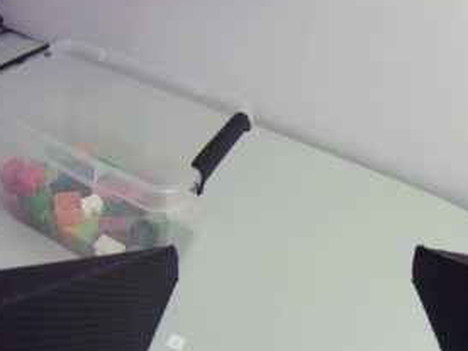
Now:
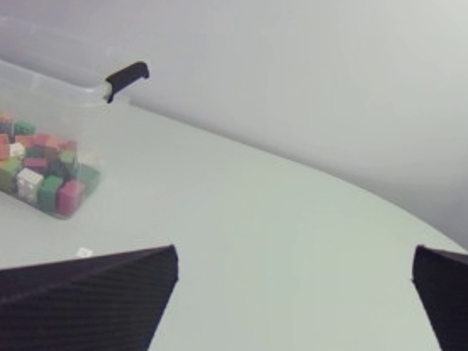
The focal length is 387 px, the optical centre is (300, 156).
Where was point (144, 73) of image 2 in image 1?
[246, 127]
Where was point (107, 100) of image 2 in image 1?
[197, 192]
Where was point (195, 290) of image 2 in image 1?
out of view
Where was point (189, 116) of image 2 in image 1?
[298, 129]
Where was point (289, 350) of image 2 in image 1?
out of view
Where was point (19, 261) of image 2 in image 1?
hidden
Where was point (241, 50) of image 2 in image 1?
[360, 58]
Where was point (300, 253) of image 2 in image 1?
[420, 322]
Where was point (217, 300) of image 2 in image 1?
out of view
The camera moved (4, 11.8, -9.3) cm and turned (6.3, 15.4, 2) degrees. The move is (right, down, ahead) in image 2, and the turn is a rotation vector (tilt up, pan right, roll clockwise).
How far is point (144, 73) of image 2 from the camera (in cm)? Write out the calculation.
In image 1: (246, 127)
Lens distortion: too large to triangulate
Depth ≈ 44.3 cm
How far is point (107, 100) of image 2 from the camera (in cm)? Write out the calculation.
In image 1: (197, 192)
Lens distortion: too large to triangulate
Depth ≈ 35.1 cm
